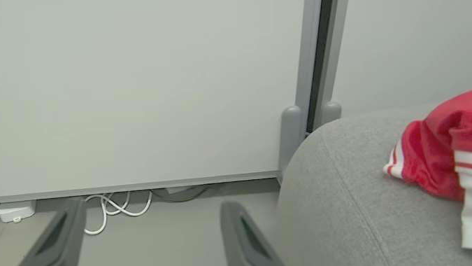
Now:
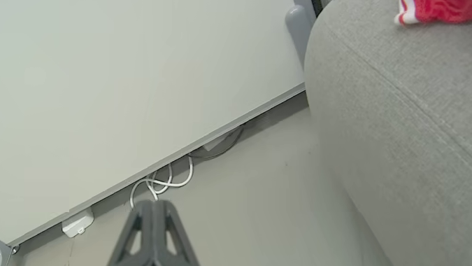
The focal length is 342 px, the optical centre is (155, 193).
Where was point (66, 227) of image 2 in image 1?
[3, 210]
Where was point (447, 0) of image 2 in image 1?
[431, 173]
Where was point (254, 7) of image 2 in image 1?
[263, 91]
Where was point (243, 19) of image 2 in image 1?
[250, 97]
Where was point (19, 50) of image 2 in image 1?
[38, 28]
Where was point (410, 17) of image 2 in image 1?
[397, 172]
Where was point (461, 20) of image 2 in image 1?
[436, 194]
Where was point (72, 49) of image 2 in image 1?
[90, 51]
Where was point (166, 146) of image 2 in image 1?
[136, 174]
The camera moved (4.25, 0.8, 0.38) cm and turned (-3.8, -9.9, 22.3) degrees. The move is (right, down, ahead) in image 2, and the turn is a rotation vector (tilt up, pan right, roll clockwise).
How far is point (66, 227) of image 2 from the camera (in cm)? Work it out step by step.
Match in image 1: (3, 210)
Lens distortion: small
Corrected for the turn = (3, 210) rotated by (3.8, 9.9, -22.3) degrees = (81, 230)
Disparity in x = 81 - 66 = 15 px
Pixels from centre = 81 - 155 = -74 px
Depth = (focal length * move right - pixels from centre * move ahead) / disparity = (342 * 4.25 - (-74) * 0.38) / 15 = (1453.5 - (-28.12)) / 15 = 1481.62 / 15 = 98.8 cm
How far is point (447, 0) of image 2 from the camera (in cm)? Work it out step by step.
Match in image 1: (431, 173)
Lens distortion: too large to triangulate
Estimated depth ~ 23.9 cm
